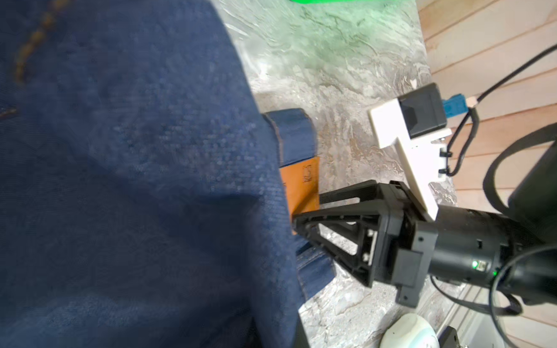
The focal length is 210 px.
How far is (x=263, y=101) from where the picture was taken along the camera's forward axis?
224mm

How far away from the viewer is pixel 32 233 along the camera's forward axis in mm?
83

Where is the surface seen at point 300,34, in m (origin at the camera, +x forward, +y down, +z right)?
(0.255, -0.154, 0.026)

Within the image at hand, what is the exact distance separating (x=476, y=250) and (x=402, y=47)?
33.5cm

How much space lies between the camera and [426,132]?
159 mm

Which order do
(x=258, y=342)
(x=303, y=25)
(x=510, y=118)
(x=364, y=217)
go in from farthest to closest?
(x=510, y=118) > (x=303, y=25) > (x=364, y=217) > (x=258, y=342)

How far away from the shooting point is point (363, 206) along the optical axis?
170 mm

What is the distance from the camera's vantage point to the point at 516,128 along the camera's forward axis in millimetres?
410

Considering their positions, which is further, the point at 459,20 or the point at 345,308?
the point at 459,20

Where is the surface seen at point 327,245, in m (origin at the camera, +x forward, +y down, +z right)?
(0.189, 0.059, 0.043)

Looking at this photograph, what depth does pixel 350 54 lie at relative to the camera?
11.77 inches

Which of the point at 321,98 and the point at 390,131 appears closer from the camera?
the point at 390,131

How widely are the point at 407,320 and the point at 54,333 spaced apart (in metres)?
0.373

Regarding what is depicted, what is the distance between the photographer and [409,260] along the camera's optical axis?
0.149m

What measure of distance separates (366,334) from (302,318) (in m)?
0.114

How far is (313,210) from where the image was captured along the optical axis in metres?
0.212

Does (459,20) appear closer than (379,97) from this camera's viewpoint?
No

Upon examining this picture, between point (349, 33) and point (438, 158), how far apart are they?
0.706 feet

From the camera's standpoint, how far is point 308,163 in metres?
0.195

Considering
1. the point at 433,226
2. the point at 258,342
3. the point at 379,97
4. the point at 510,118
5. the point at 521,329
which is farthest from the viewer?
the point at 521,329

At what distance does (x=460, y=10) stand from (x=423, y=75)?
5.86 inches

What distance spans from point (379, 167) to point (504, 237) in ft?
0.547

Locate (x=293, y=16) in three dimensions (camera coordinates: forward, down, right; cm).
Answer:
(25.1, -17.1, 1.7)
